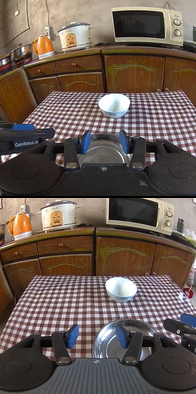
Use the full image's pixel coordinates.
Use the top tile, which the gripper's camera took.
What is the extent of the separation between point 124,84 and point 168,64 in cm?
30.5

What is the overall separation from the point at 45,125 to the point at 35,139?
40.1 centimetres

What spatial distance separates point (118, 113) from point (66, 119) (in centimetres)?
24.5

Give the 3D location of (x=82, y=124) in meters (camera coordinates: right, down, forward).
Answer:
(-0.062, 0.108, 0.452)

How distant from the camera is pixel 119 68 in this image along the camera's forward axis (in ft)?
2.175

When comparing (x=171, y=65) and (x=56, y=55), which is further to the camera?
(x=56, y=55)

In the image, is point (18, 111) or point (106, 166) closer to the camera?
point (106, 166)

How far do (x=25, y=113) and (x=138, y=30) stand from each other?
1275 millimetres

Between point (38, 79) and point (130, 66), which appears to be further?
point (38, 79)

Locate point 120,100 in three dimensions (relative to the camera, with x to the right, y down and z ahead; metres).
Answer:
(0.099, 0.009, 0.489)

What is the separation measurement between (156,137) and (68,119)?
0.379 meters

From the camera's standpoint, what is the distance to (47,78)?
2.854 feet

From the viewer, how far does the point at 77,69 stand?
0.761m

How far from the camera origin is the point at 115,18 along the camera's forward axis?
1.870 ft

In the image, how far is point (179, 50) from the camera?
0.509 meters

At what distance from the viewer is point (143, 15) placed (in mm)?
501

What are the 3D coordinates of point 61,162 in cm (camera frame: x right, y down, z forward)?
(-12.1, 20.4, 30.2)

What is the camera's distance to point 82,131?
1.367ft

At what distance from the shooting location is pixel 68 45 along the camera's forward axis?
78.7cm

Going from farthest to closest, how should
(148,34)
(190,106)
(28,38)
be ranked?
(28,38), (148,34), (190,106)

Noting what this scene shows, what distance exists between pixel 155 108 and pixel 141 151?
0.469 meters

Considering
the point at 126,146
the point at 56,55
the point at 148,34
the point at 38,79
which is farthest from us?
the point at 38,79

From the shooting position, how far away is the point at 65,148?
0.075m
